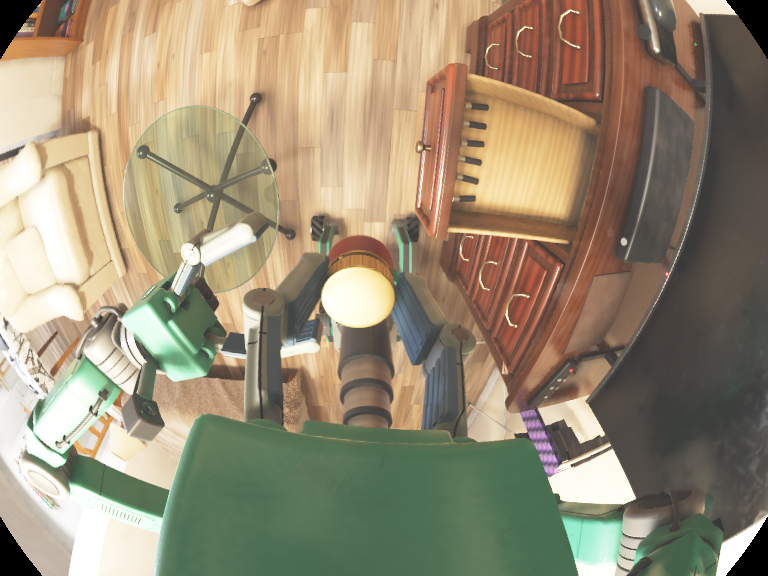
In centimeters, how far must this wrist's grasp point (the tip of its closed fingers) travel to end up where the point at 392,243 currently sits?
110.3

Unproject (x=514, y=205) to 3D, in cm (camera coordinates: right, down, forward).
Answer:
(28.9, -18.3, 53.0)

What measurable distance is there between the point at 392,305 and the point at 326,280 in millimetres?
34

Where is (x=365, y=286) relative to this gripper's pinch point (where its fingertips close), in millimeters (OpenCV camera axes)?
(3, -3, -1)

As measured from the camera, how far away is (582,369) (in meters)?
0.551

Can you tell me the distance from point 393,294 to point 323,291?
33mm

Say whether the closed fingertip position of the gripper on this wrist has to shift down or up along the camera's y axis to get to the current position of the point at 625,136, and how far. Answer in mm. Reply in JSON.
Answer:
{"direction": "up", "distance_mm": 240}

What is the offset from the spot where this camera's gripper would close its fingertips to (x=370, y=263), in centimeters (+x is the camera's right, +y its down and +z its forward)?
(0.5, -1.4, -0.2)

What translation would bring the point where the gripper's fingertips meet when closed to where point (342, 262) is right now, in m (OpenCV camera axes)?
(-0.008, -0.015, -0.002)

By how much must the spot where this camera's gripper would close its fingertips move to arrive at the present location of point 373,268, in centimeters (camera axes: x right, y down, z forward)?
(0.6, -1.2, -0.5)

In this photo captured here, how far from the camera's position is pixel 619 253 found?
0.347 metres

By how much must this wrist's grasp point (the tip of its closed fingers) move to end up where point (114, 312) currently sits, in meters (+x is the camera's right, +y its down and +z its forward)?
(-0.231, 0.019, 0.028)

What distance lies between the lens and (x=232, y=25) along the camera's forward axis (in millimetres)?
596

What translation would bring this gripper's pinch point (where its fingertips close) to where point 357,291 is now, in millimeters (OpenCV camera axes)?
(-1, -1, 0)

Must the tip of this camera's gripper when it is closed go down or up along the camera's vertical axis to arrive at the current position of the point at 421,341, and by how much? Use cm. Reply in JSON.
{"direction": "down", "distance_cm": 1.8}

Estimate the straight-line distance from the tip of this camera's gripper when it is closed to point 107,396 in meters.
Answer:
0.299

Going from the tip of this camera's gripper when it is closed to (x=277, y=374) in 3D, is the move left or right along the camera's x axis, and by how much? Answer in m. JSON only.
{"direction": "left", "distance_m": 0.016}

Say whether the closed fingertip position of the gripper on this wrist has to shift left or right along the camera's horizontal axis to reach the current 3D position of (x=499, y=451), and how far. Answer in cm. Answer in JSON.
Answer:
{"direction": "right", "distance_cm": 3.5}

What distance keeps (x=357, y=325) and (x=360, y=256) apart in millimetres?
36

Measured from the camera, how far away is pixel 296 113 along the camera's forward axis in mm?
868
